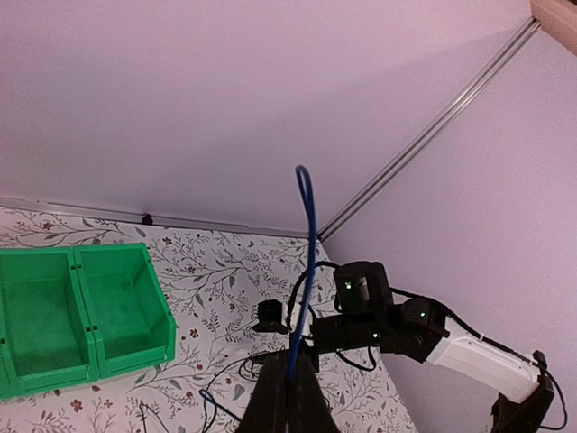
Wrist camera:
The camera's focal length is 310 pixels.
Query: What is the distance between the camera and the spot at x=46, y=166, in inches? Round it. Digits only.
Result: 16
Query: Check whether the distance from the camera to the spot at x=101, y=287 exceeds 30 in. Return a boolean.
Result: false
Query: Let me know whether the spot at x=518, y=177 is farther from the camera than 12 in. Return a boolean.
Result: true
